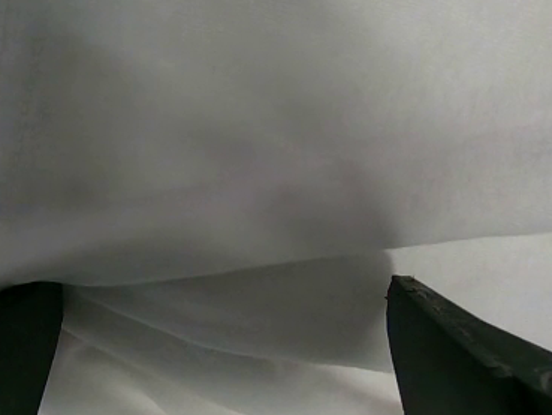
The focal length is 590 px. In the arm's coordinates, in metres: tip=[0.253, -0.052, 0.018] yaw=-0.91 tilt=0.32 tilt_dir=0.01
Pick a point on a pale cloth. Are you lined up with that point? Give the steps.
Pale cloth: pixel (223, 81)
Spot straight below the gripper: (218, 280)
Error right in the image ≈ 0.004 m
Error up in the image ≈ 0.053 m
Image right, in the arm's axes = (cos(yaw), sin(yaw)) = (cos(-0.91), sin(-0.91)) = (0.614, -0.790)
Image up, in the arm's axes = (-sin(yaw), cos(yaw)) = (0.790, 0.614)
Move = error right × image right + error up × image up = 0.004 × (0.614, -0.790) + 0.053 × (0.790, 0.614) = (0.044, 0.029) m
Goal = tip + move = (0.253, -0.052) + (0.044, 0.029) = (0.297, -0.023) m
Distance to move = √(0.044² + 0.029²) = 0.053 m
Lined up (within 0.02 m)? 0.053 ≥ 0.02, so no
